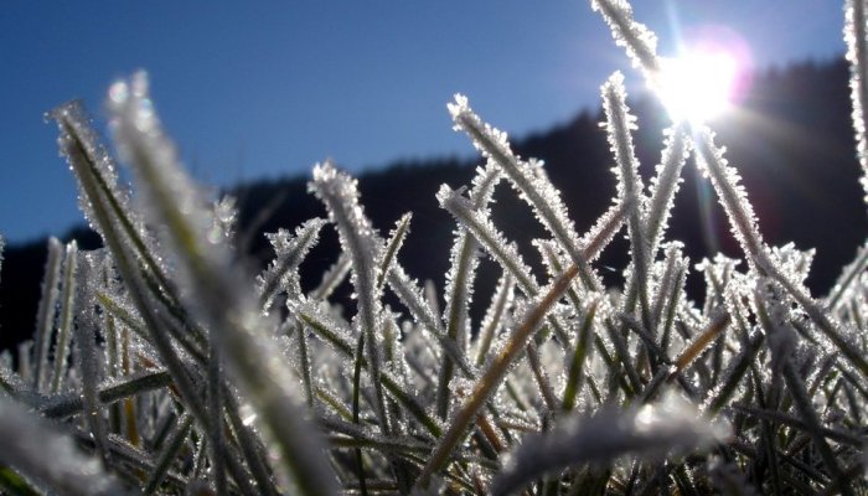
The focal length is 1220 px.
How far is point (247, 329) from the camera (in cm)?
14.3
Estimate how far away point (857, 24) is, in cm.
21.1
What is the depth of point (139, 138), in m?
0.143
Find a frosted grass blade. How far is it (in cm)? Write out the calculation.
Location: (361, 262)
Edge pixels: (331, 165), (388, 430)
Apparent span = √((388 - 331)² + (430 - 165)²) = 271 px
Real span ≈ 4.5 cm
Distance from the camera = focal length · real span / apparent span = 1220 · 4.5 / 271 = 20.3 cm
